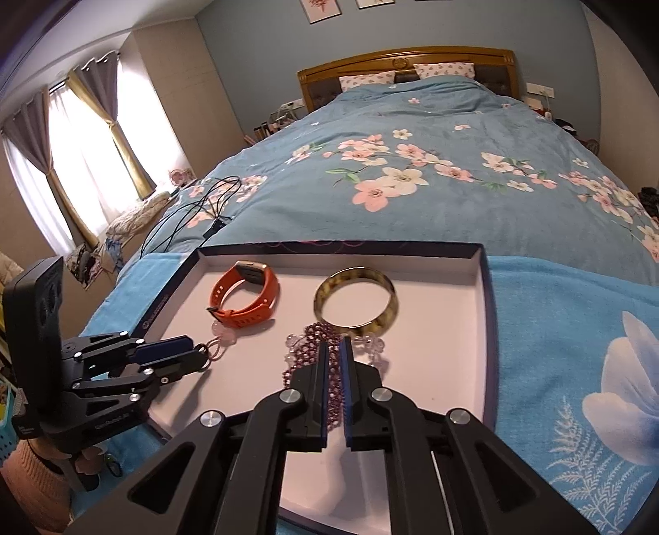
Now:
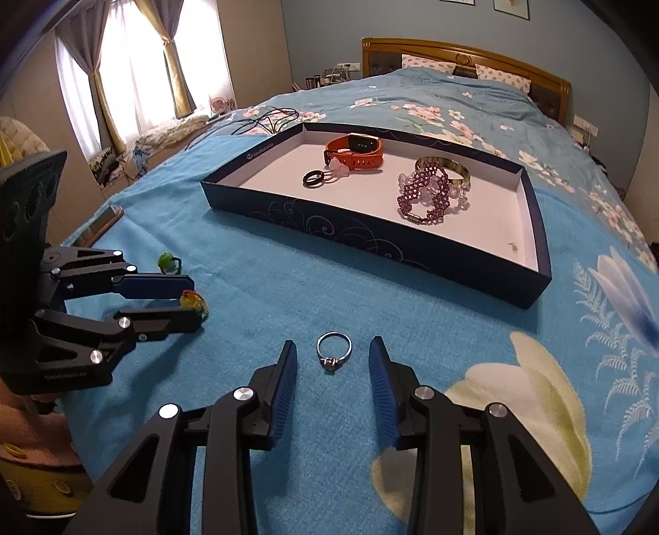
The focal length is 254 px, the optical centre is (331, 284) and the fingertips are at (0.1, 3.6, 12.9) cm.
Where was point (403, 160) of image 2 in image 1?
[307, 282]
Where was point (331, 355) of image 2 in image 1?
out of view
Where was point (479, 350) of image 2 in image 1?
out of view
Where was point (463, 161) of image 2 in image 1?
[387, 264]
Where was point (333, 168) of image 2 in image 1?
[219, 333]
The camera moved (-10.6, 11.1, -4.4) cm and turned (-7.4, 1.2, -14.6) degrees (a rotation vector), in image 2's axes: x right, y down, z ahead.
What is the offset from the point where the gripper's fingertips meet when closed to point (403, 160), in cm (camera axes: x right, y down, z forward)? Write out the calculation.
Same point in image 1: (307, 282)
Lens distortion: too large to triangulate
Depth by eye ≈ 26.2 cm
Right of the camera ≈ 8.4 cm
Down from the camera ≈ -14.6 cm
Offset = (right, down, depth) − fingertips = (8.4, -14.6, 26.2) − (0.1, 3.6, 12.9) = (8.3, -18.2, 13.3) cm
Would the fingertips close on that exact spot? no
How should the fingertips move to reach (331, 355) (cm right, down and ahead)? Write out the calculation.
Same point in image 1: out of view, so can't triangulate
Depth by eye ≈ 12.8 cm
Right of the camera = (x − centre x) × depth / focal length = (331 − 331) × 12.8 / 254 = 0.0 cm
Down from the camera = (y − centre y) × depth / focal length = (355 − 284) × 12.8 / 254 = 3.6 cm
Offset = (right, down, depth) − fingertips = (0.0, 3.6, 12.8) − (0.1, 3.6, 12.9) = (-0.1, 0.0, -0.1) cm
Would the fingertips close on that exact spot? yes
